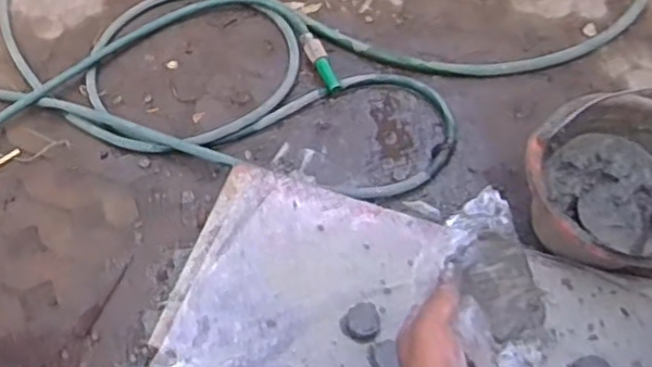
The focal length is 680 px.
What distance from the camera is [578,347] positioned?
2.965 feet

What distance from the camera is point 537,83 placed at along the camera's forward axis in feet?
3.999

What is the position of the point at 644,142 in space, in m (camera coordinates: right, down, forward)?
(0.440, -0.057, 1.023)

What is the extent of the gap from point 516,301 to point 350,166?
0.591 meters

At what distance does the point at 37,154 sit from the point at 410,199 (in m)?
0.622

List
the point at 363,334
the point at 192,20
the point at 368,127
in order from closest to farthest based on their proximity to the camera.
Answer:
the point at 363,334 < the point at 368,127 < the point at 192,20

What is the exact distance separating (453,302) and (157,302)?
57.6cm

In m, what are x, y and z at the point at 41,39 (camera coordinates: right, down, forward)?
(-0.540, -0.274, 1.222)

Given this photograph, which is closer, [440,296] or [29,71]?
[440,296]

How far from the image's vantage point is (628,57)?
49.29 inches

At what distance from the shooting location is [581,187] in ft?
3.254

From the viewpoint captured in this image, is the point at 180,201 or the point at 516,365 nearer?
the point at 516,365

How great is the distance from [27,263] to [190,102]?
1.288ft

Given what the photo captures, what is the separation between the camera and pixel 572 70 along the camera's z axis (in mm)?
1229

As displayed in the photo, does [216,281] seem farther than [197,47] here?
No

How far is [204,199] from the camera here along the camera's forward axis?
3.505 ft

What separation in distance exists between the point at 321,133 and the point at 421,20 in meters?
0.324

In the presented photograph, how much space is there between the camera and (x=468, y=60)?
1.253m

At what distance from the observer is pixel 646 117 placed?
1.006 m

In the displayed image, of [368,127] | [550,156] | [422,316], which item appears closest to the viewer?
[422,316]

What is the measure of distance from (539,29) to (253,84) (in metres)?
0.523

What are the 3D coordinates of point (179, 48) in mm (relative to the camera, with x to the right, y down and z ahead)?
(-275, -253, 1239)

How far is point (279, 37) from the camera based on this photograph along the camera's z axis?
1.257 m
